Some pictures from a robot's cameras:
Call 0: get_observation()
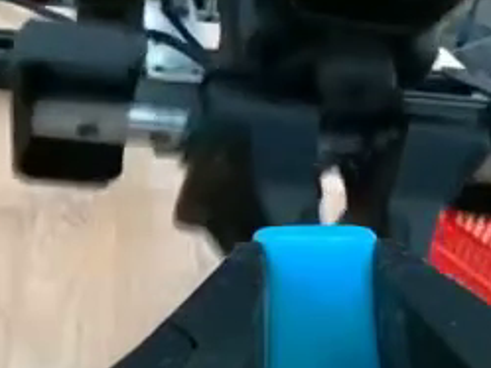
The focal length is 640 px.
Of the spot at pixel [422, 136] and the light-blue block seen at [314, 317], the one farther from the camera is the spot at pixel [422, 136].
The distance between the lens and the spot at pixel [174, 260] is 36.9 centimetres.
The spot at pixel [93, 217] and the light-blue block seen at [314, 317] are 31.2 centimetres apart.
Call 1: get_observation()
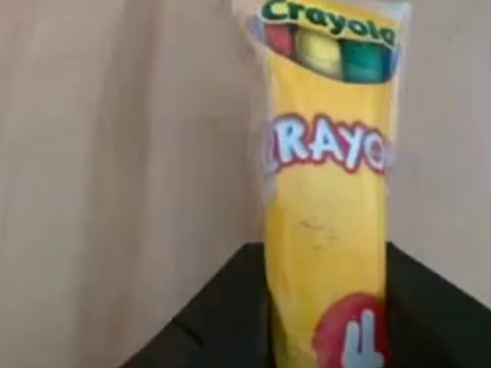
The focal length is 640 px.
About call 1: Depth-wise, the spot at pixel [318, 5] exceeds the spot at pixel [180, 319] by 2.2 centimetres.
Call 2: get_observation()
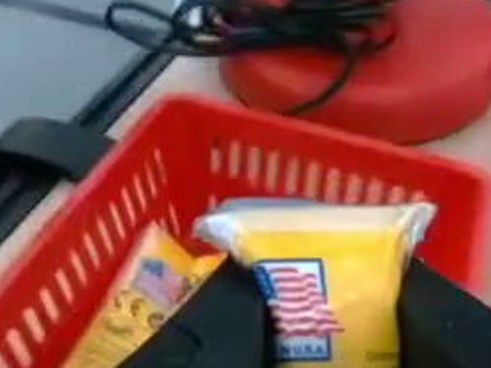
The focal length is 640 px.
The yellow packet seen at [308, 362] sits 8.2 centimetres from the camera.
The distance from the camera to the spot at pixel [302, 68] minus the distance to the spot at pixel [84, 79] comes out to -119.9 centimetres.
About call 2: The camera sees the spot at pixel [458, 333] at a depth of 7.2 centimetres.
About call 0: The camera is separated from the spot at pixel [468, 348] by 6.9 centimetres.
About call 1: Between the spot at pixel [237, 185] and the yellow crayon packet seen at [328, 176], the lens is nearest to the yellow crayon packet seen at [328, 176].
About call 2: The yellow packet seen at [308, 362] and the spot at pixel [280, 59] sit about 21.8 centimetres from each other.
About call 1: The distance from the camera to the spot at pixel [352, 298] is 8.5 centimetres.
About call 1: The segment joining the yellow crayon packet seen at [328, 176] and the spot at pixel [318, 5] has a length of 2.9 centimetres.
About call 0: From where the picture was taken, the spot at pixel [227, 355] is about 6.8 centimetres away.
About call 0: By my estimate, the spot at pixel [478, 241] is 41.0 centimetres from the camera.
